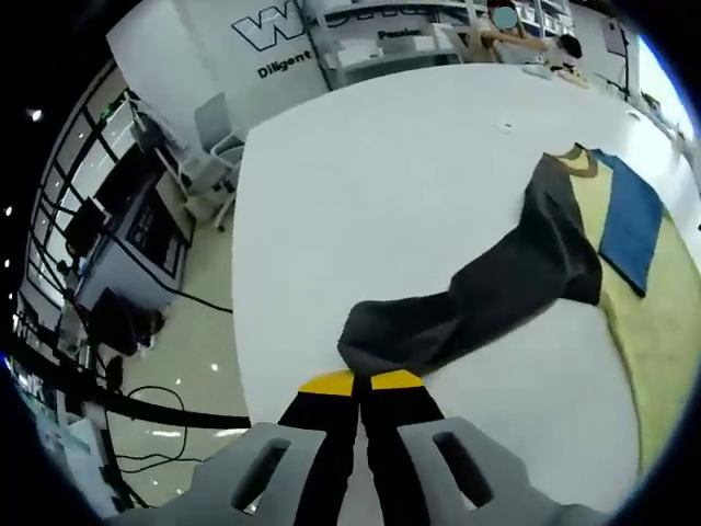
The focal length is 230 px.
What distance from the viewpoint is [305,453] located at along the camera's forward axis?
0.05 metres

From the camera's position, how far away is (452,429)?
0.182 feet

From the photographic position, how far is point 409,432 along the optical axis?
57mm

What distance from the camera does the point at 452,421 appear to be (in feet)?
0.20

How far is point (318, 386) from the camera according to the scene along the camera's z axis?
9.1cm

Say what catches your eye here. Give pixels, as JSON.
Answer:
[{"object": "white table", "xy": [374, 186]}]
